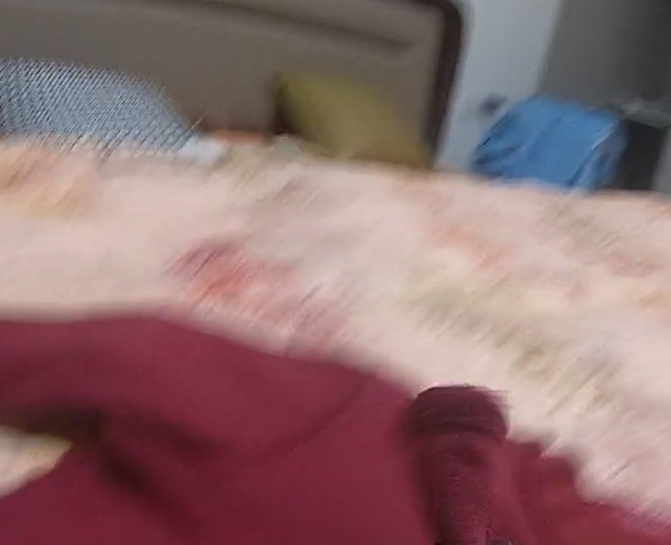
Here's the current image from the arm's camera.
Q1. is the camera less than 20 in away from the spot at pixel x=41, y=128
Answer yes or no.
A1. No

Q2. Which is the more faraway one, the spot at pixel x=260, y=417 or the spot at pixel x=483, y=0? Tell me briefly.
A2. the spot at pixel x=483, y=0

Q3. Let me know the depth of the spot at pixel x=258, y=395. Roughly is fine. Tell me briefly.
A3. Roughly 14 in.

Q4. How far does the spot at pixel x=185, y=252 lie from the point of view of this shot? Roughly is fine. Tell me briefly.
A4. Somewhere near 24 in.

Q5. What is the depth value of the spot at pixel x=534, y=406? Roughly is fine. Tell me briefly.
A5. Somewhere near 16 in.

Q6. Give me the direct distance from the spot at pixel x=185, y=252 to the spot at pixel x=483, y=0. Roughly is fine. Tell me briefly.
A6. Estimated: 87 in.

